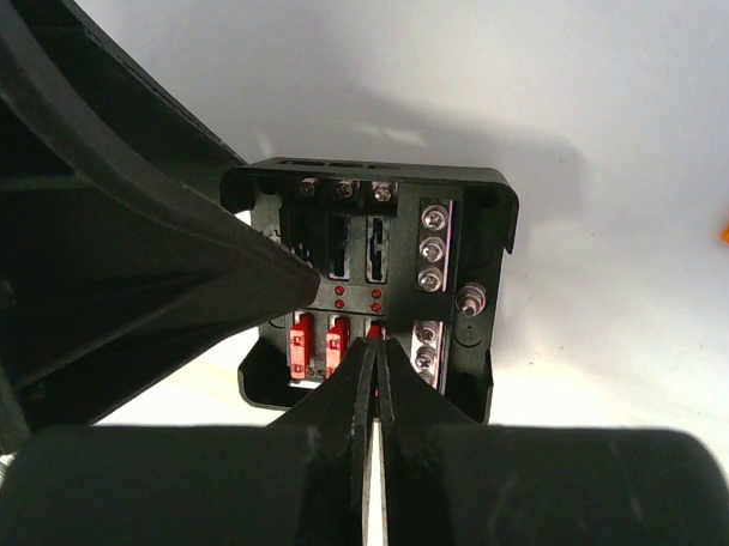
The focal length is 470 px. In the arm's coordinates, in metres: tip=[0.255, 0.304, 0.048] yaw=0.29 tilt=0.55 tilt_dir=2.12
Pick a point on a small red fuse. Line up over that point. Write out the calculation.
Small red fuse: at (302, 340)
Going straight down, the gripper lands at: (375, 326)
Error right in the picture ≈ -0.024 m
Error up in the picture ≈ -0.004 m
Picture right, in the arm's axes = (cos(yaw), sin(yaw)) = (cos(0.29), sin(0.29)) = (0.958, 0.286)
Picture up, in the arm's axes = (-sin(yaw), cos(yaw)) = (-0.286, 0.958)
Move = error right · picture right + error up · picture up = -0.024 · (0.958, 0.286) + (-0.004) · (-0.286, 0.958) = (-0.022, -0.011) m
New position = tip + move = (0.255, 0.304) + (-0.022, -0.011) = (0.233, 0.293) m
Length of the move = √((-0.022)² + (-0.011)²) = 0.025 m
Lined up before moving (within 0.02 m)? 0.025 ≥ 0.02, so no
